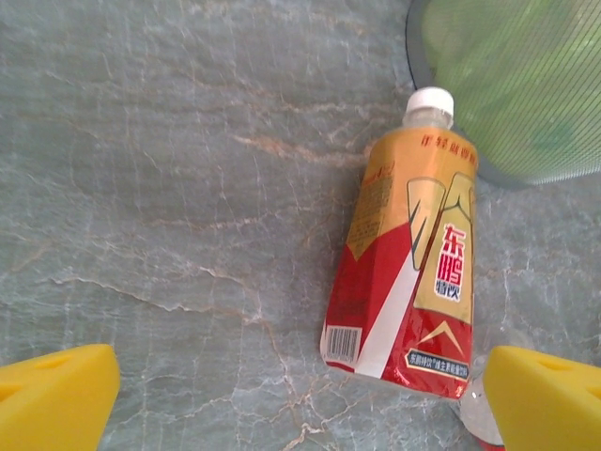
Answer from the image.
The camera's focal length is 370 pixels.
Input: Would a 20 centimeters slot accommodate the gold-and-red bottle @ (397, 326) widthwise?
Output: Yes.
